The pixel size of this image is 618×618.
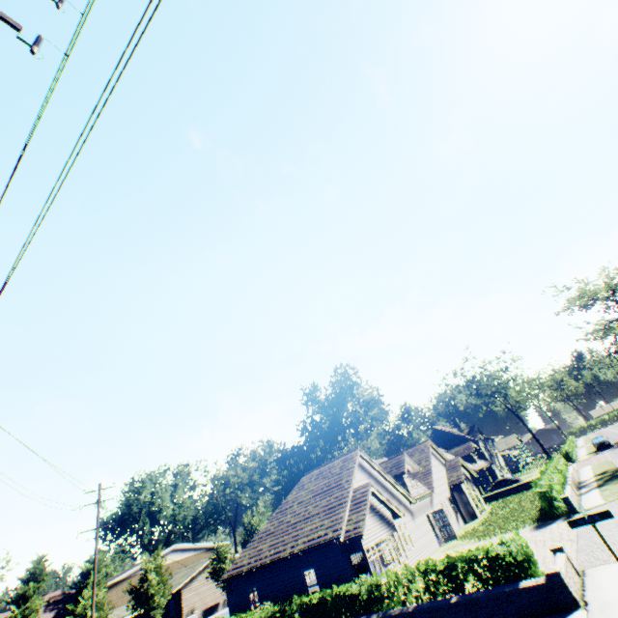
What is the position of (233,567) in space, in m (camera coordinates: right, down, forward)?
(-5.20, 17.72, 21.20)

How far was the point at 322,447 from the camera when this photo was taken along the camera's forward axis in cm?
6812

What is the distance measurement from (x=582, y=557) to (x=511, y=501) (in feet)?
76.9

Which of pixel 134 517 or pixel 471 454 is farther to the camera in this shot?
pixel 134 517

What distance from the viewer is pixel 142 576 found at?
32.4 metres

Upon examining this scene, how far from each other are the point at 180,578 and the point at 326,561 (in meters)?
39.7

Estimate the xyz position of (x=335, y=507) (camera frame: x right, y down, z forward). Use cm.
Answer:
(163, 1216, 1894)

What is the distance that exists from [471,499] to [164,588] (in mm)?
33358

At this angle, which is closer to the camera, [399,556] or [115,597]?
[399,556]

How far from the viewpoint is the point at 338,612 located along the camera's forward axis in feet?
44.5

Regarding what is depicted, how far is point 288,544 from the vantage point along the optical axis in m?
19.2

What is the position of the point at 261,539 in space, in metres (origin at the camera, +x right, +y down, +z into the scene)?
(-3.36, 16.18, 21.70)

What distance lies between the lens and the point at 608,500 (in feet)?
59.2

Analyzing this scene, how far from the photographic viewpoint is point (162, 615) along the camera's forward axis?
135 feet

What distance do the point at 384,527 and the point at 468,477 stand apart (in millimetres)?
20861

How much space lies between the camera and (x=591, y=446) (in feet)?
175

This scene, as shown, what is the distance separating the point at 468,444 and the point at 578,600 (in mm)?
41220

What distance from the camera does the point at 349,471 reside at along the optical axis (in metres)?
21.1

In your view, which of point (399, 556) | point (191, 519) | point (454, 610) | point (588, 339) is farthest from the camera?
point (191, 519)

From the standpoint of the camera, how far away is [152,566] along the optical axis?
32.8m

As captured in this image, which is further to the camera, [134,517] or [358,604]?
[134,517]

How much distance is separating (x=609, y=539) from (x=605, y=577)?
4270 millimetres

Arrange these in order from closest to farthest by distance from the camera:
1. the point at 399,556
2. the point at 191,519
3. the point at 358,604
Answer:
the point at 358,604, the point at 399,556, the point at 191,519
